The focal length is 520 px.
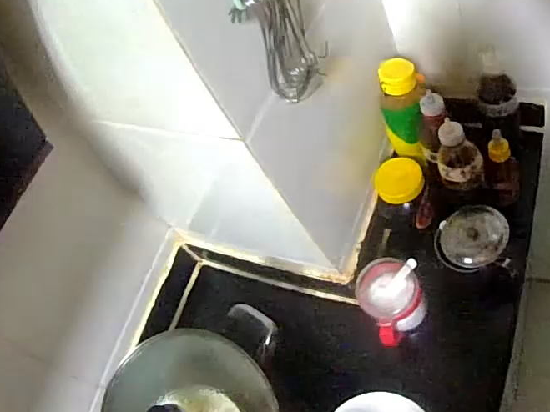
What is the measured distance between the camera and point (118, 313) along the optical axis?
0.811m

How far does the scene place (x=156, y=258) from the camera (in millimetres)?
867

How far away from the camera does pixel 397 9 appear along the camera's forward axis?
722 mm

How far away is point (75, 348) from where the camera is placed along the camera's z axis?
742 millimetres

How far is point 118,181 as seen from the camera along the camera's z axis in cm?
79.9
